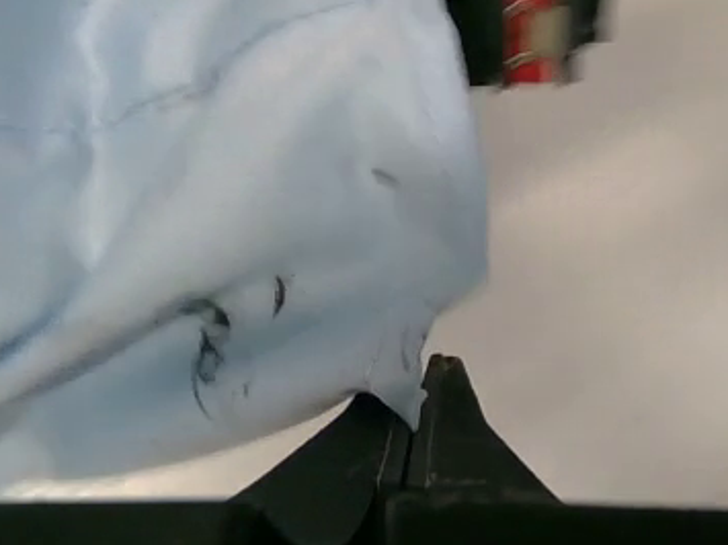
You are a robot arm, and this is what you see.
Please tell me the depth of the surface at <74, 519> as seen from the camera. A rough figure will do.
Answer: The surface at <74, 519> appears at a camera distance of 35 mm.
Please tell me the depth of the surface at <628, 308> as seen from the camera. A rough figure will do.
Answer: The surface at <628, 308> appears at a camera distance of 410 mm.
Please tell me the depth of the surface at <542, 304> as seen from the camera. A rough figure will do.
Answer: The surface at <542, 304> appears at a camera distance of 402 mm.
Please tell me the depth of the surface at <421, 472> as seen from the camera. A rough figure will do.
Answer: The surface at <421, 472> appears at a camera distance of 88 mm.
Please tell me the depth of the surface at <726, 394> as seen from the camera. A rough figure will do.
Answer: The surface at <726, 394> appears at a camera distance of 414 mm.
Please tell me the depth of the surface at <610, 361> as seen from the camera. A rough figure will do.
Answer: The surface at <610, 361> appears at a camera distance of 404 mm.
